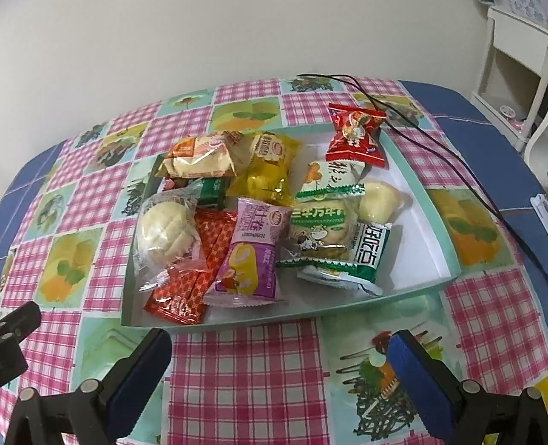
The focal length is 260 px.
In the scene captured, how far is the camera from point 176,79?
0.475 meters

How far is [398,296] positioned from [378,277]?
0.038 metres

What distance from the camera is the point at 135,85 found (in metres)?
0.469

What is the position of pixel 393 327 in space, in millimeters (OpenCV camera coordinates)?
(96, 83, 182)

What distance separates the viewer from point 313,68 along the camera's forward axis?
1.569 feet

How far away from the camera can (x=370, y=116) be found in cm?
27.9

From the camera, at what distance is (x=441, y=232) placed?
0.205m

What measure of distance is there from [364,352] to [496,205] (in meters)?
0.266

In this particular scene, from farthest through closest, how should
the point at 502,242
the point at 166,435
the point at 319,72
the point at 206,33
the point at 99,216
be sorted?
1. the point at 319,72
2. the point at 206,33
3. the point at 99,216
4. the point at 502,242
5. the point at 166,435

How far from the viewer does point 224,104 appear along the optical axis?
430 millimetres

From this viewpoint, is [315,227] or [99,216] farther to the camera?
[99,216]

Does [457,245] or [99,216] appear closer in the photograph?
[457,245]

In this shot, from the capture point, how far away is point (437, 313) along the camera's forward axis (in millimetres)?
184

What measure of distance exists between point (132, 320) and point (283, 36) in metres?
0.533

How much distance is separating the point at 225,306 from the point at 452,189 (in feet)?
0.953

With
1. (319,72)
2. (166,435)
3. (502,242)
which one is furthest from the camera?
(319,72)

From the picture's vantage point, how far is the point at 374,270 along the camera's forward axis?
184 mm

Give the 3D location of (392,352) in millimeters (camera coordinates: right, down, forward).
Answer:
(50, 53, 91)

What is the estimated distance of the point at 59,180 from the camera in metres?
0.390

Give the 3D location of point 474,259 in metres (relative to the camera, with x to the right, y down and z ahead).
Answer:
(0.206, 0.031, 0.210)

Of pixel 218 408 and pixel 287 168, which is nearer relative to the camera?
pixel 218 408

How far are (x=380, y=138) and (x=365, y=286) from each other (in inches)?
8.26

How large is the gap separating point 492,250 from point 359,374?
204 millimetres
